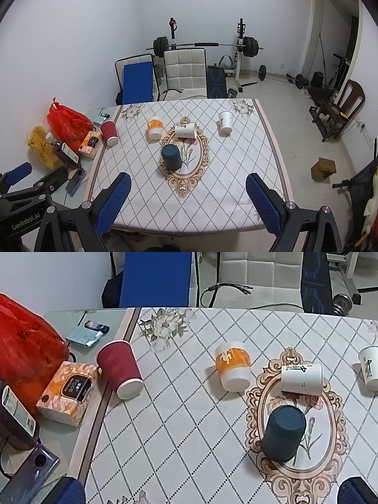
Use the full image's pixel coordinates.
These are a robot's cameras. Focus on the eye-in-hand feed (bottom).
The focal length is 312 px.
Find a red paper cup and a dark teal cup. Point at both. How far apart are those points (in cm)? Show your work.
Red paper cup: pixel (119, 368), depth ≈ 63.7 cm
Dark teal cup: pixel (284, 433), depth ≈ 49.8 cm
Gap in the image plane ≈ 33.3 cm
Depth gap = 63.7 − 49.8 = 13.9 cm
Straight-line distance = √(gap in the image plane² + depth gap²) = √(33.3² + 13.9²) = 36.1 cm
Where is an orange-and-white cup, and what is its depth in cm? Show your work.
Location: (233, 366)
Opposite edges: (233, 346), (233, 393)
Size in the image = 393 − 346 = 47 px
True size ≈ 10.0 cm
Distance = focal length × true size / size in the image = 312 × 10.0 / 47 = 66.4 cm
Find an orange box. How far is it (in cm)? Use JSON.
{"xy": [67, 392], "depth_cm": 61.9}
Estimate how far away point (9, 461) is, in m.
0.574
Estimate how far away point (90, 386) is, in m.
0.655
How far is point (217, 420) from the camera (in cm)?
63.2
